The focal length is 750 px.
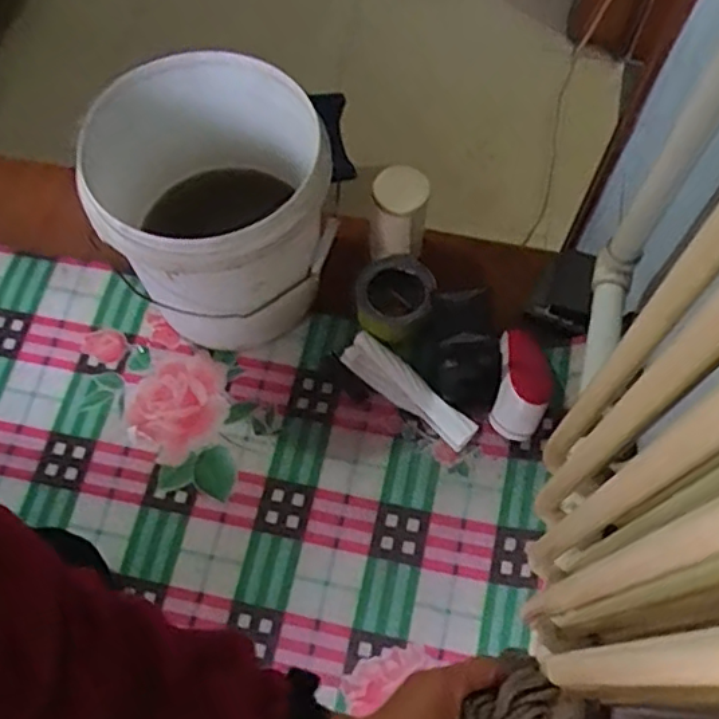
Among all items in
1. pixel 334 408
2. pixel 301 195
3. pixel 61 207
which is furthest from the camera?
pixel 61 207

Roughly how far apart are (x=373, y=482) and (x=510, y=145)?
1.111 m

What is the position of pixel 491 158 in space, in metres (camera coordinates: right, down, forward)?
(0.304, -0.460, 1.746)

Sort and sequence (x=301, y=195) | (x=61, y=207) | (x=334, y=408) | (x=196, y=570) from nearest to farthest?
(x=301, y=195)
(x=196, y=570)
(x=334, y=408)
(x=61, y=207)

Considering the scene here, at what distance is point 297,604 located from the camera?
83.8cm

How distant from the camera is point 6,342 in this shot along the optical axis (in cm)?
92.2

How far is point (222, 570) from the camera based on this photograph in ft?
2.759

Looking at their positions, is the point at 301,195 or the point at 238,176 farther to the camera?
the point at 238,176

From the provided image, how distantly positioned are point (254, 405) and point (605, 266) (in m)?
0.440

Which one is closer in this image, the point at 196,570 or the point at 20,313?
the point at 196,570

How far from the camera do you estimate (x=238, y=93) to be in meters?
0.819

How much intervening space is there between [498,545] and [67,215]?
722mm

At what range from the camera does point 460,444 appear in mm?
902

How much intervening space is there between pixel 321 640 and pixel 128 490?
0.930 ft

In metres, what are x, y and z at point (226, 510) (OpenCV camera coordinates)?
(-0.156, 0.176, 0.871)

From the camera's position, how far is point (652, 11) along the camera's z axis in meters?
1.815

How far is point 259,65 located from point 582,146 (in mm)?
1314

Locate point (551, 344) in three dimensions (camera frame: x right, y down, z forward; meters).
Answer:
(0.236, -0.019, 0.922)

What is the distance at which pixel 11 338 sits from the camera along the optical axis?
0.921m

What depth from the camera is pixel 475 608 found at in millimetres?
829

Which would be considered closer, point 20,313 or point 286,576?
point 286,576

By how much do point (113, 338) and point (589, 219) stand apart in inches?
31.38

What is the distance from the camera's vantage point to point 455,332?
85.3cm
